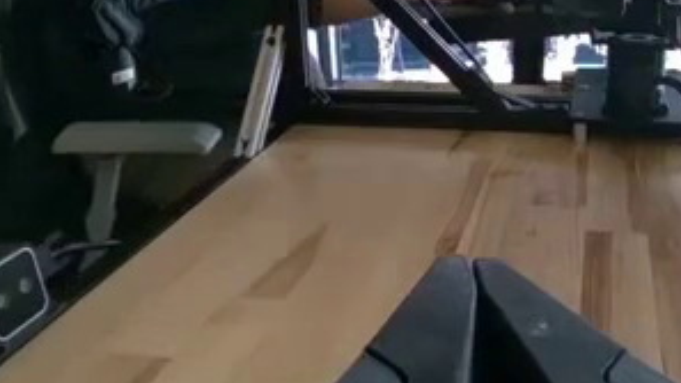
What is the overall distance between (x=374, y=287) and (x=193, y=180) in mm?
279

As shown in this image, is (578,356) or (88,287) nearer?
(578,356)

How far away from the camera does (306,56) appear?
31.81 inches

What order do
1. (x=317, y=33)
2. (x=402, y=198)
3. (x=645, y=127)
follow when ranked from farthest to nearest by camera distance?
(x=317, y=33), (x=645, y=127), (x=402, y=198)

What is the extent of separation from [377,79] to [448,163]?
227 millimetres

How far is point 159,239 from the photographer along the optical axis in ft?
1.909

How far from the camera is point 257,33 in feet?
3.026

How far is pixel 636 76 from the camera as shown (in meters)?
0.702

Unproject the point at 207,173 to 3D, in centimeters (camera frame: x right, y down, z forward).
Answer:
(-12.3, -1.8, 71.6)

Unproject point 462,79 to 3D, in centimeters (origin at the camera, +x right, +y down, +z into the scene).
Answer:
(12.7, -11.7, 76.3)

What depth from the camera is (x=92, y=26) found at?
87.0cm

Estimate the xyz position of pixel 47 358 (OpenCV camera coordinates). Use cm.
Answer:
(-16.6, 9.5, 44.7)

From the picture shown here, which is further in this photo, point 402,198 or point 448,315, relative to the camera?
point 402,198

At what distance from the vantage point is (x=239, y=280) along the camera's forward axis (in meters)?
0.514

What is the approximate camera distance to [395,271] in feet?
1.659

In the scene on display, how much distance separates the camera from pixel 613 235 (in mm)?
529

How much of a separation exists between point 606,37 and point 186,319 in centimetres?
48.1

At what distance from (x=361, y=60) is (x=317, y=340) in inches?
19.33

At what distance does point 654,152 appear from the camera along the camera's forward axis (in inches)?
26.41

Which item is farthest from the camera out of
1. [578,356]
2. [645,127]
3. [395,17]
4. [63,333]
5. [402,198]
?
[395,17]

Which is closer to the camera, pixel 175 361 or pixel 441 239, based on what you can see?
pixel 175 361

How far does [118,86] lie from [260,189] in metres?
0.346

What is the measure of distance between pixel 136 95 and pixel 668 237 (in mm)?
643
